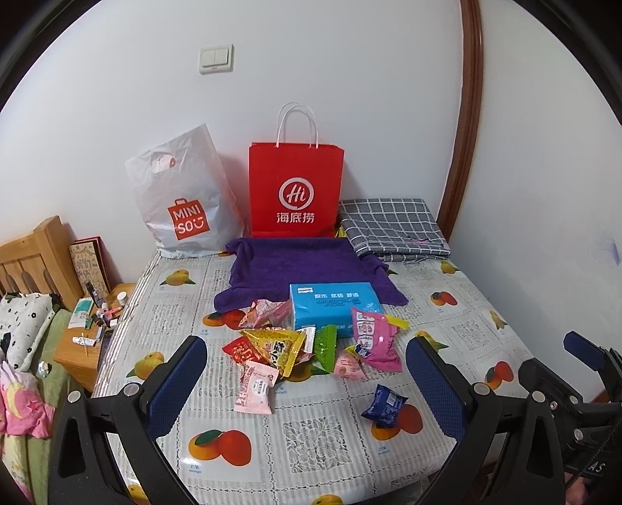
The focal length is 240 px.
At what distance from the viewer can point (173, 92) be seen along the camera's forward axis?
0.430 m

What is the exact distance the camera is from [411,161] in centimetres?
67.9

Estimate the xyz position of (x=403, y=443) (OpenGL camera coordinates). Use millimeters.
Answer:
(135, -243, -248)

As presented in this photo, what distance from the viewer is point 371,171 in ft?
2.241

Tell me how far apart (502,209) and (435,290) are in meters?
0.378

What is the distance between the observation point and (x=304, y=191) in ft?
1.855

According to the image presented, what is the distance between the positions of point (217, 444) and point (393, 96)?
2.912 ft

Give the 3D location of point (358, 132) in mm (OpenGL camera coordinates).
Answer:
(150, 400, -602)

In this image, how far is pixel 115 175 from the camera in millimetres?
513

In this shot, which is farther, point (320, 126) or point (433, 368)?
point (320, 126)

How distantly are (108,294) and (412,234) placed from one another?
42.60 inches

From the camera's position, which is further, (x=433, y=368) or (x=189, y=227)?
(x=189, y=227)

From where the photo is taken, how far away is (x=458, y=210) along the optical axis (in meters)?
0.749

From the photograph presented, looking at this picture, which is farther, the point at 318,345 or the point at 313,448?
the point at 318,345

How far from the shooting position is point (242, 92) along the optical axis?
0.479 m

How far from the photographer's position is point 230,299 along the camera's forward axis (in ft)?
1.438

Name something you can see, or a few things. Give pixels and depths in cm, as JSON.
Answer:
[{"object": "green packet", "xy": [325, 348], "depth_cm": 33.6}, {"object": "red paper bag", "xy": [296, 190], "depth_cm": 56.2}, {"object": "dark blue snack packet", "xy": [384, 404], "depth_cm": 28.6}, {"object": "large pink packet", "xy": [376, 338], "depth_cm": 34.0}, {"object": "white Miniso plastic bag", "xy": [183, 198], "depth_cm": 48.0}, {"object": "folded grey checked cloth", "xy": [393, 227], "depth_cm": 68.4}]

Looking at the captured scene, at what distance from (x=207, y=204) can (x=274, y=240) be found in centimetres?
20.0
